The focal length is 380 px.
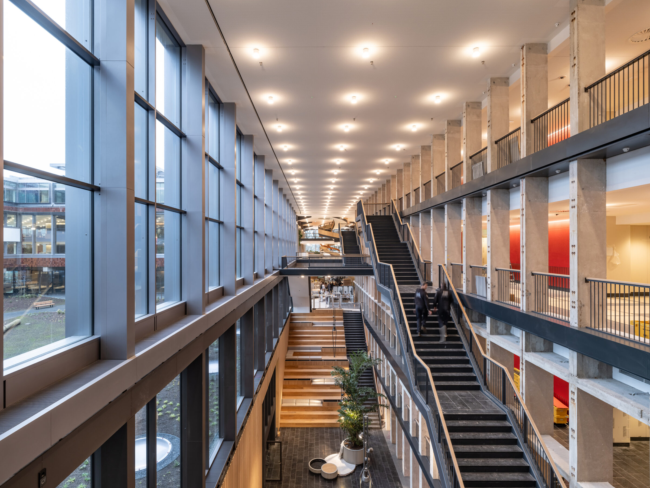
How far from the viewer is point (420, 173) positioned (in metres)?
22.4

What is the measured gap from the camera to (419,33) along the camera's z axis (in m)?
9.70

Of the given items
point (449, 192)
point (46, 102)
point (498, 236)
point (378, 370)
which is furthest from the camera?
point (378, 370)

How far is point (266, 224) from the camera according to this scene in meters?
21.7

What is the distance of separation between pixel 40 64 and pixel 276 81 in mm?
9016

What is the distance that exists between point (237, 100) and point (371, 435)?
1819 centimetres

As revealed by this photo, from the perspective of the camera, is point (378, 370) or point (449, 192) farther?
point (378, 370)

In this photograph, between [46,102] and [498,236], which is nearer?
[46,102]

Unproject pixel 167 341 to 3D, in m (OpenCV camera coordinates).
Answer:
(-2.42, 1.50, 5.85)

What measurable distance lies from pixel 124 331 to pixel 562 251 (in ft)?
73.3

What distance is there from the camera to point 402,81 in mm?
12623

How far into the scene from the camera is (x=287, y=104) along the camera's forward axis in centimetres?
1427

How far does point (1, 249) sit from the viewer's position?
3079mm

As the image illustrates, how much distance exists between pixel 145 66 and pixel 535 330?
10347 mm

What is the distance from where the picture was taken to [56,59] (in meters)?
4.25

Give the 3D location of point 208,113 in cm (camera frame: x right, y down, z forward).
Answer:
(-358, -400, 1175)

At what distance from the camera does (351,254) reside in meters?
29.3

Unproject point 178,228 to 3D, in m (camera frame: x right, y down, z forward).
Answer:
(-3.08, -0.33, 8.03)

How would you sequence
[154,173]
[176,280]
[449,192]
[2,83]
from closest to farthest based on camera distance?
1. [2,83]
2. [154,173]
3. [176,280]
4. [449,192]

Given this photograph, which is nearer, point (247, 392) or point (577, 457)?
point (577, 457)

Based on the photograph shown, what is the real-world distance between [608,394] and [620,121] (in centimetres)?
525

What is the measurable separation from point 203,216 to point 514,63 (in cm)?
1029

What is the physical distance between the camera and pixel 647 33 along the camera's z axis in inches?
401
